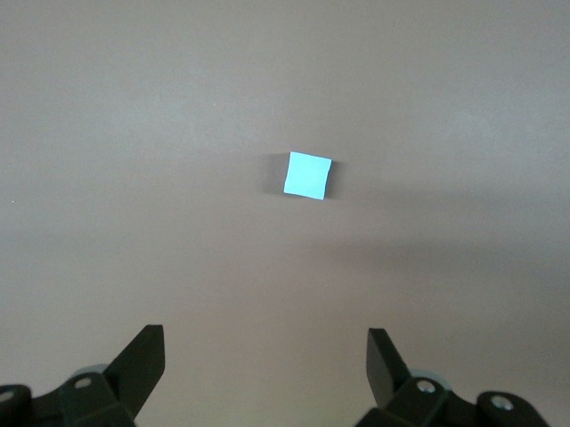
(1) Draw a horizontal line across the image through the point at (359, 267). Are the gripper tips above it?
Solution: no
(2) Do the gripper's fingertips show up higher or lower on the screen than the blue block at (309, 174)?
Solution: lower
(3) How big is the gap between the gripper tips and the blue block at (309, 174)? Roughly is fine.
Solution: 0.36 m
